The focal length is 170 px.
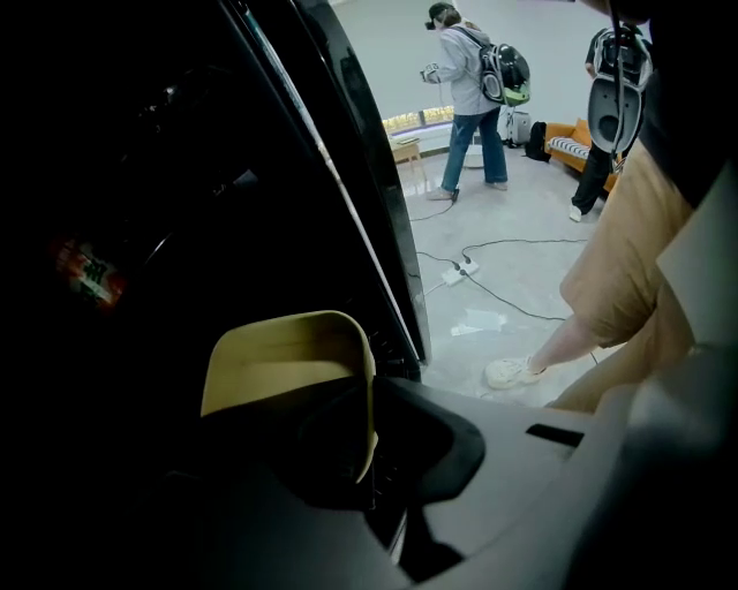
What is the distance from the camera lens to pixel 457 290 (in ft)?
3.465

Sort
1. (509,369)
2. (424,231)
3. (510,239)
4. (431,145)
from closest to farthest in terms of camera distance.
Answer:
(509,369)
(510,239)
(424,231)
(431,145)

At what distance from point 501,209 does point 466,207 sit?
1.116 ft

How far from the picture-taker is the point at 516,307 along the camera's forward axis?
84.9 cm

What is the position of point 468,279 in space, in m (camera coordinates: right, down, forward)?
(0.672, -0.090, 1.071)

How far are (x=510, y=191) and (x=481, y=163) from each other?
2.693 ft

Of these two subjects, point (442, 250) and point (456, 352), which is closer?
point (456, 352)

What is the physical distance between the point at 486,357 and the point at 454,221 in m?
1.204

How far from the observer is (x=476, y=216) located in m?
1.390

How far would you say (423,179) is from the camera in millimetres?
2111

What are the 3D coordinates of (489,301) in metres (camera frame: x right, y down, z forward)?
(0.737, 0.052, 0.937)

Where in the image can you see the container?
[281, 362]

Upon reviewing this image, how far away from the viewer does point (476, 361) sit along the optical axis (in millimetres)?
786

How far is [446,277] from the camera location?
114.0cm

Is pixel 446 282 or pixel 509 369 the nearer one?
pixel 509 369

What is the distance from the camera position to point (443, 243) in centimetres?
132.8

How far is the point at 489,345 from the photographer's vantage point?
0.804m

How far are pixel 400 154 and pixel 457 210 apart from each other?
90.3 cm
